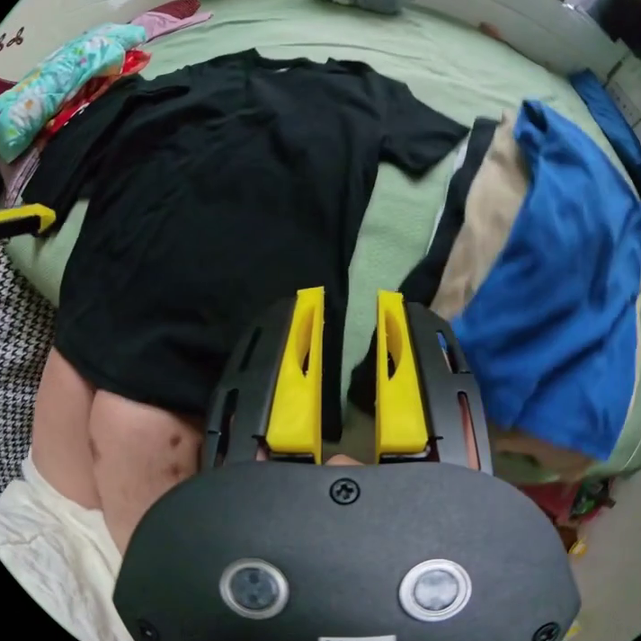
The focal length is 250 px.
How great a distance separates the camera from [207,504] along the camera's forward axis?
4.6 centimetres

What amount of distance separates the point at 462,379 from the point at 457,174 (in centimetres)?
23.4

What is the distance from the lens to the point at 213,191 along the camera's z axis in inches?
9.94

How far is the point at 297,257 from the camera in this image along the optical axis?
23.4cm

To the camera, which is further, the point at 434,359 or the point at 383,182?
the point at 383,182

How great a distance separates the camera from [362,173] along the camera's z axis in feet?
0.792

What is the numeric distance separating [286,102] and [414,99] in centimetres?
20.0

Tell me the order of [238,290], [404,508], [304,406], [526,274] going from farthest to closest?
1. [238,290]
2. [526,274]
3. [304,406]
4. [404,508]

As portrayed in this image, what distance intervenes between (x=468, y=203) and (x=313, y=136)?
8.90 inches

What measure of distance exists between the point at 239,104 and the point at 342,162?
19.6 cm

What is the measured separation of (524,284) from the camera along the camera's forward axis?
0.312 feet

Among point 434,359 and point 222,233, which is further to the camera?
point 222,233

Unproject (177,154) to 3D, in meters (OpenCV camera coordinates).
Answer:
(-0.197, -0.211, 0.260)

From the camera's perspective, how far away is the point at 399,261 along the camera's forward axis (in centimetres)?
23.1

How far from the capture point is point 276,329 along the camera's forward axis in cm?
9.6

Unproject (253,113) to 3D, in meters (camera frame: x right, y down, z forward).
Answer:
(-0.103, -0.279, 0.269)

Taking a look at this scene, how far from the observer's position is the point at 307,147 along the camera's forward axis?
25.6 centimetres

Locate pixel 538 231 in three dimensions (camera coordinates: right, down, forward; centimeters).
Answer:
(10.7, -4.3, 8.9)

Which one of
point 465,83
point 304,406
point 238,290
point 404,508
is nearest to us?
point 404,508

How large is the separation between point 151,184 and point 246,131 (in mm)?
141

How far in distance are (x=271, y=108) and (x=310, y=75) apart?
0.100m

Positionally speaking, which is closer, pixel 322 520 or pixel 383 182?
pixel 322 520

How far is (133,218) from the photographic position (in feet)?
0.822
